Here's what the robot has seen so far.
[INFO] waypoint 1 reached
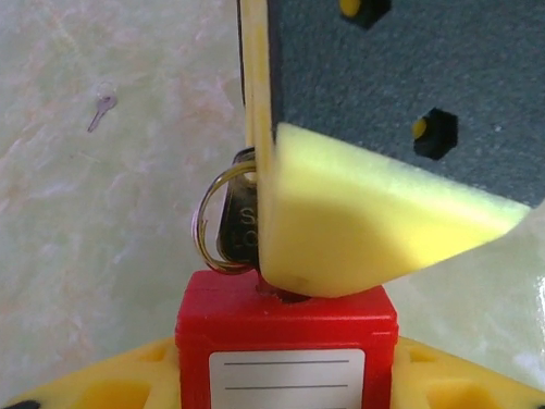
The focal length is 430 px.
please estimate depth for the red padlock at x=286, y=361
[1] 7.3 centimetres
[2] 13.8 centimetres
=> 1
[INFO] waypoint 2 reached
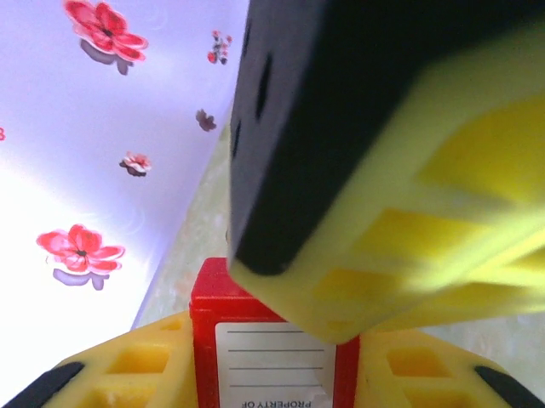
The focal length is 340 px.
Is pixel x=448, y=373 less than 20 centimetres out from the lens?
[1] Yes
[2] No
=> 1
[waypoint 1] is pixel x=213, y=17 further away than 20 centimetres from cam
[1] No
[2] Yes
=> 2
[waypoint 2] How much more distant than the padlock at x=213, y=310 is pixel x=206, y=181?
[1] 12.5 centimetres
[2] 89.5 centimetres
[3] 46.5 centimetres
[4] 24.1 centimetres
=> 3
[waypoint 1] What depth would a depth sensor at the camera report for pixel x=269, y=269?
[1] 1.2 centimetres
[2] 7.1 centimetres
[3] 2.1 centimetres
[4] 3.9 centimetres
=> 2
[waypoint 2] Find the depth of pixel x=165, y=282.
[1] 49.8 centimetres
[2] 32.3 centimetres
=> 1
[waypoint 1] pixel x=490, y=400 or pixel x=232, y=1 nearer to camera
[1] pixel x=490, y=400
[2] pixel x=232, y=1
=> 1
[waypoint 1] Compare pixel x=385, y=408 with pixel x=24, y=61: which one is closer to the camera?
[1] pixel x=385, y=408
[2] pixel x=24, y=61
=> 1
